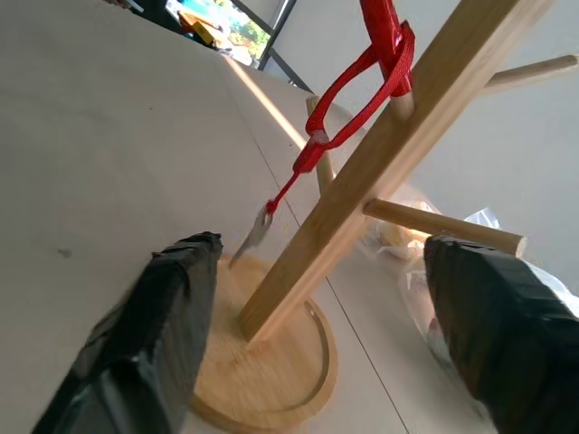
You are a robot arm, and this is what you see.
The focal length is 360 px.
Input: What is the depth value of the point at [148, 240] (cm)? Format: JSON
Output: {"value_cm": 23.9}
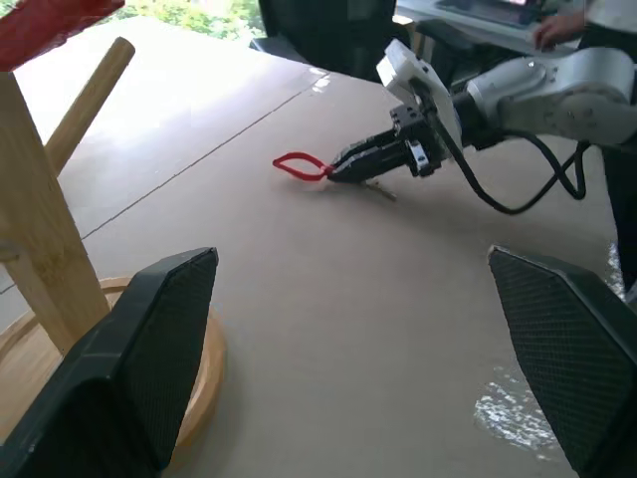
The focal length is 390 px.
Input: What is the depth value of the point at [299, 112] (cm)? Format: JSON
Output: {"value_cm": 51.2}
